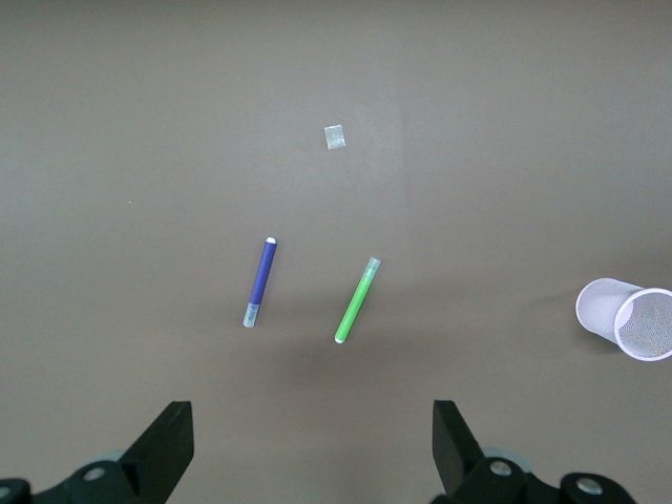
### my fingertips and the green pen near (360, 293): how far apart? [centimetres] Reply in plain English.
About 41.0 cm from the green pen near (360, 293).

### Give the horizontal offset in the image from the fingertips to the purple pen near (269, 246). [centimetres] Reply in plain English.
Maybe 8.8 cm to the left.

### How far does the TCP still need to travel forward to reach the level of the purple pen near (269, 246)? [centimetres] Reply in plain English.
Something like 41.0 cm.

### Gripper-frame vertical error to the purple pen near (269, 246)? [centimetres] Reply in plain English.
Roughly 4.1 cm up.

